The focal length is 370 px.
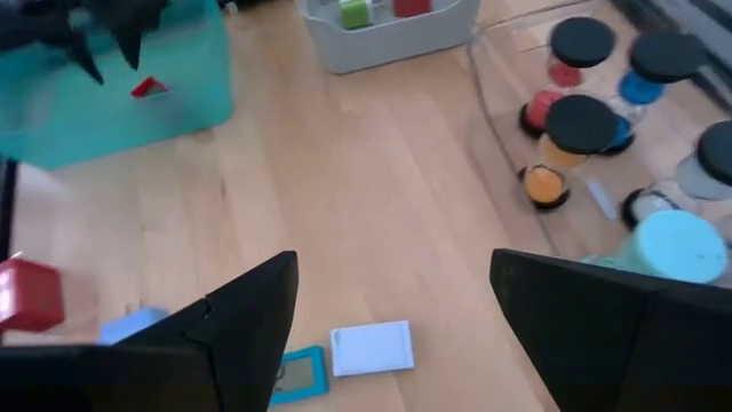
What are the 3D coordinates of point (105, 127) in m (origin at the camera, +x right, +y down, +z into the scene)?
(-0.271, -0.080, 0.385)

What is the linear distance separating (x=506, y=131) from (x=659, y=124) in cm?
14.2

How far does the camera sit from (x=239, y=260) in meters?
0.347

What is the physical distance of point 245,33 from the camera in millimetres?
480

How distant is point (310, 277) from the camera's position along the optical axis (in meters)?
0.331

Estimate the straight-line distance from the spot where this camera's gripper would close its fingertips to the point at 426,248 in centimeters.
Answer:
22.6

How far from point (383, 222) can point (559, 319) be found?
0.270 meters

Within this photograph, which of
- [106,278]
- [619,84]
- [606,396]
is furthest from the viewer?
[106,278]

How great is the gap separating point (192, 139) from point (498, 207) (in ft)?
1.093

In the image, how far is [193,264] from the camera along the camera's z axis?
0.351 metres

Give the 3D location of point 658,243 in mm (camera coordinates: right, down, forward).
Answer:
(167, 22, 210)

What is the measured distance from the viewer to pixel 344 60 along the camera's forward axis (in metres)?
0.409

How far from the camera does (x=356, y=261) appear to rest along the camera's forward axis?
333 millimetres

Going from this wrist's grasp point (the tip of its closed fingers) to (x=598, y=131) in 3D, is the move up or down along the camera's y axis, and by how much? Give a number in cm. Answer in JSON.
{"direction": "up", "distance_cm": 6.7}

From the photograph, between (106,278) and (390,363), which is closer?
(390,363)

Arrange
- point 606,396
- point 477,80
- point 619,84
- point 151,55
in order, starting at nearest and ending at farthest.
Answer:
point 606,396, point 619,84, point 477,80, point 151,55

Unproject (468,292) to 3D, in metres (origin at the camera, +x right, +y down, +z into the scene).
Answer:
(0.086, 0.073, 0.309)

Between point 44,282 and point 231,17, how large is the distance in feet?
1.242

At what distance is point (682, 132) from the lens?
1.135ft

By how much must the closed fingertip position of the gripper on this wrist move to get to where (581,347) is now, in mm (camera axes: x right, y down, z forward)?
(31, 9, -38)

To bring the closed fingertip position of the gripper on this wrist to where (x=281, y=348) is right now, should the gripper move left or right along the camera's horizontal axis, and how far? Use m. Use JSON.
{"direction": "left", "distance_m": 0.031}

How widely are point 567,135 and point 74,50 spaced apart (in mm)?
426

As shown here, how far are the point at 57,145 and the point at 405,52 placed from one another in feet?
1.278

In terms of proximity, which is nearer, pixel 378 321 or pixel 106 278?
pixel 378 321

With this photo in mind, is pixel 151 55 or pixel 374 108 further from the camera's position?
pixel 151 55

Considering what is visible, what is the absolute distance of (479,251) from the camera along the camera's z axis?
32.3 cm

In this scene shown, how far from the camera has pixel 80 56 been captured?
35.1cm
